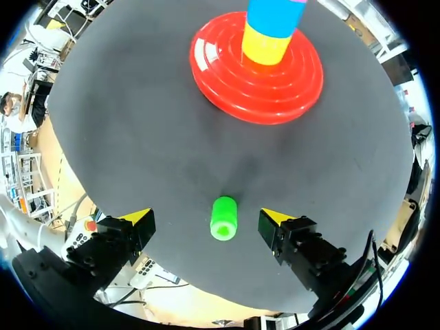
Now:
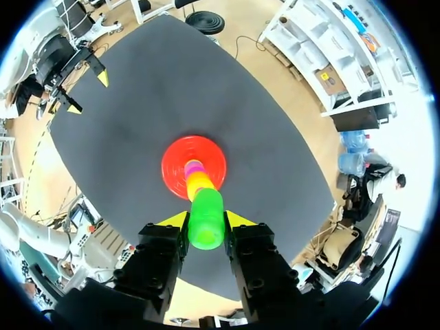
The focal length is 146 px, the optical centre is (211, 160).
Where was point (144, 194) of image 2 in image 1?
[151, 131]
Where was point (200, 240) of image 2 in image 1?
moved
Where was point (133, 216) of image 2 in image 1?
[134, 189]
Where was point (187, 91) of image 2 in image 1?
out of view
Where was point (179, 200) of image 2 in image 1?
[237, 126]
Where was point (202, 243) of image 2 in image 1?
moved
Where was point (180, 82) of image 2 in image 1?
out of view
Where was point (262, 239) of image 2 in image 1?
on the gripper
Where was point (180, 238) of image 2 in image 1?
on the gripper
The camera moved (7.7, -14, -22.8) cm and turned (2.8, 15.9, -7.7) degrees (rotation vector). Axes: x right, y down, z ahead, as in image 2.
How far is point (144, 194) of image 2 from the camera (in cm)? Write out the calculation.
Same point in image 1: (151, 131)
Lens distortion: too large to triangulate
Estimated depth: about 37.3 cm
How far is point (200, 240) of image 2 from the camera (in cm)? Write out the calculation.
Same point in image 1: it moved, so can't triangulate
Estimated depth: about 8.8 cm
